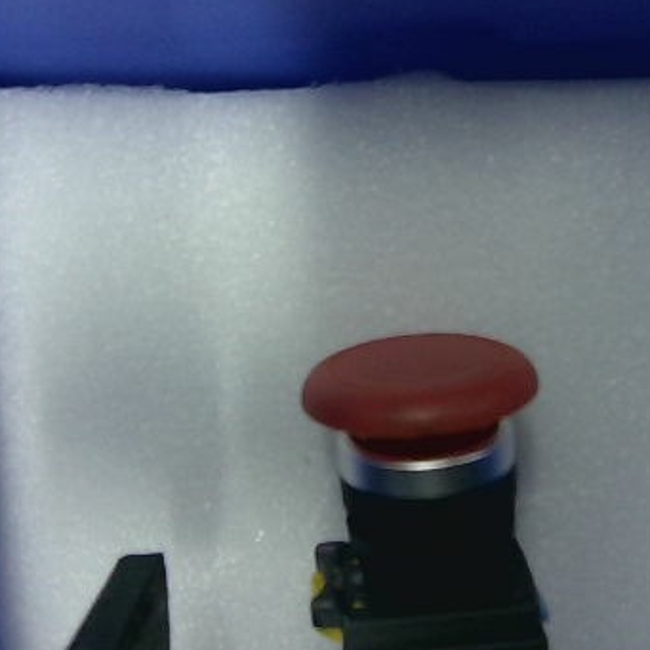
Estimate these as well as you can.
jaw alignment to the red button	Left: 0.6 cm, then up: 3.7 cm
